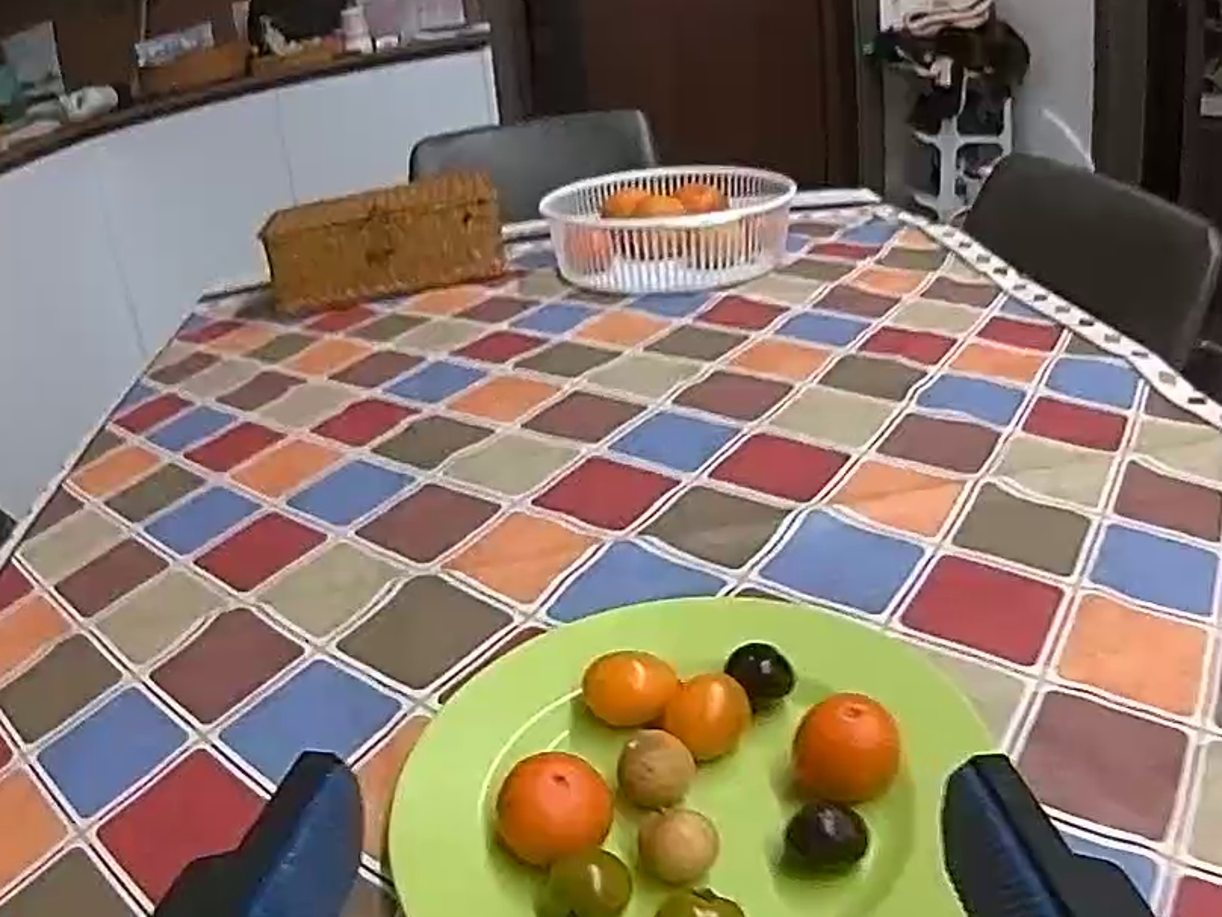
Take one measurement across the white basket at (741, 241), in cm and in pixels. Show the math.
Real size ≈ 23.0 cm
Edge pixels: (550, 238), (788, 220)
Size in pixels = √((788 − 550)² + (238 − 220)²) = 239 px
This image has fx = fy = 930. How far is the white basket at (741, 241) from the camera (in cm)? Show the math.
Distance from the camera = focal length × real size / size in pixels = 930 × 23.0 / 239 = 89.5 cm
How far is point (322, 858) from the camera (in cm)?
10.7
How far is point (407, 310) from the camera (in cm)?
88.5
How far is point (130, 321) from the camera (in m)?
1.778
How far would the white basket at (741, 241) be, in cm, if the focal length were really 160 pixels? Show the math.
Distance from the camera = focal length × real size / size in pixels = 160 × 23.0 / 239 = 15.4 cm
